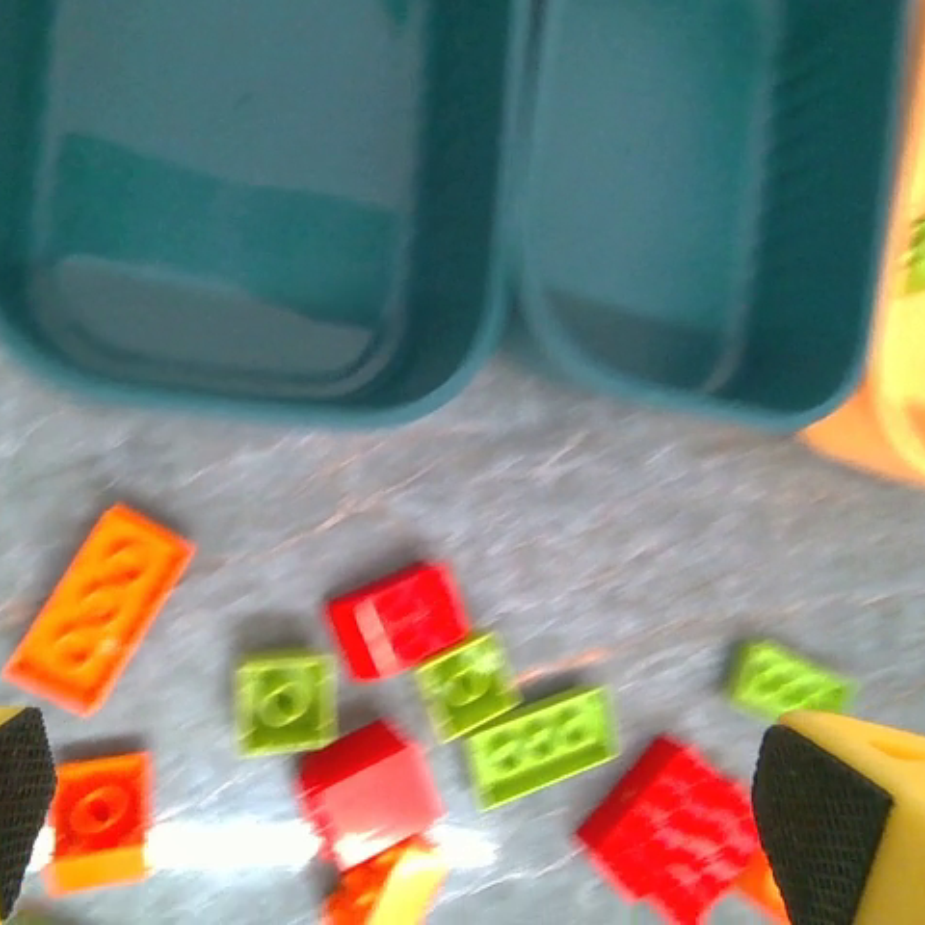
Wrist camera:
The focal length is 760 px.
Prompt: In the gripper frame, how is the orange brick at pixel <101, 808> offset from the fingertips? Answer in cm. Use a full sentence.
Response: Shift 10.1 centimetres to the left, 14.1 centimetres down and 10.6 centimetres forward.

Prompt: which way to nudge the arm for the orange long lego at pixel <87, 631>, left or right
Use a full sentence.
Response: Aligning the TCP with the orange long lego at pixel <87, 631> requires a shift to the left.

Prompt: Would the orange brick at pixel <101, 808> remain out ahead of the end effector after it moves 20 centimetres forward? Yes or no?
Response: no

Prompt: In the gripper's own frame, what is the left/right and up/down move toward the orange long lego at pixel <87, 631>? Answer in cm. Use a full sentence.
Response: It's 10.8 centimetres to the left and 9.2 centimetres down in the gripper's frame.

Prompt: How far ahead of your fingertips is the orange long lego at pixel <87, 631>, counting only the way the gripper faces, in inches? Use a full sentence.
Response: Moving straight along its axis, the tool tip reaches the level of the orange long lego at pixel <87, 631> after 5.4 inches.

